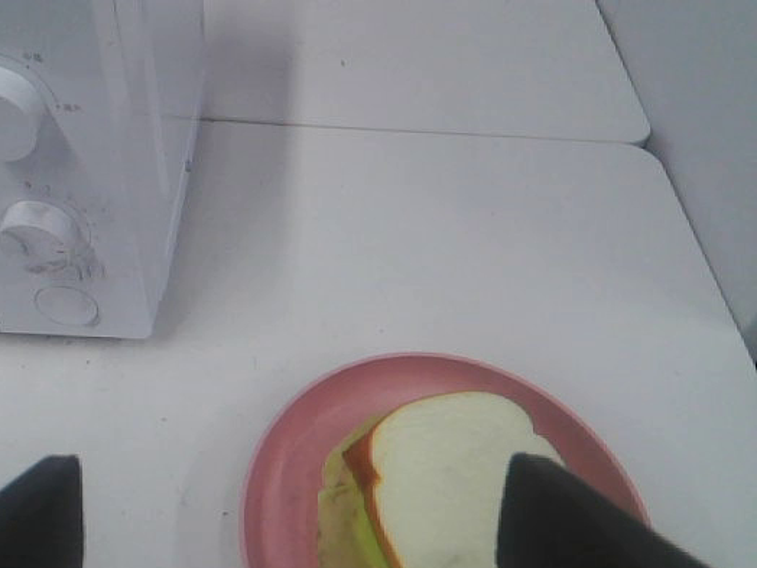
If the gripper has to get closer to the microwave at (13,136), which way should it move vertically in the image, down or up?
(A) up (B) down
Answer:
(A) up
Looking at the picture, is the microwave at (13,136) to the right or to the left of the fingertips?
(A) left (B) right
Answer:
(A) left
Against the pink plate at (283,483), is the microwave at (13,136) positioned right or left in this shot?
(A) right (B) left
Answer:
(B) left
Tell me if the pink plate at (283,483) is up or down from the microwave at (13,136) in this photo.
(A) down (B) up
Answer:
(A) down
